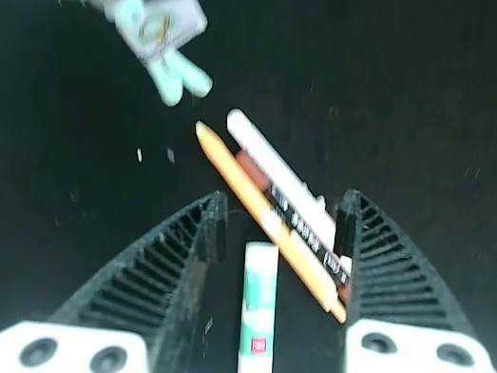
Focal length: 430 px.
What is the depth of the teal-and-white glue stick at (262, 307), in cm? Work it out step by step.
Actual size ≈ 2.1 cm
Edge pixels: (242, 306), (275, 308)
Size in pixels = √((275 − 242)² + (308 − 306)²) = 33 px
Depth = focal length × actual size / size in pixels = 430 × 2.1 / 33 = 27.4 cm
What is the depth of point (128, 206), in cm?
28.9
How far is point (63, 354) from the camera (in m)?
0.072
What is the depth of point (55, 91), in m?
0.304
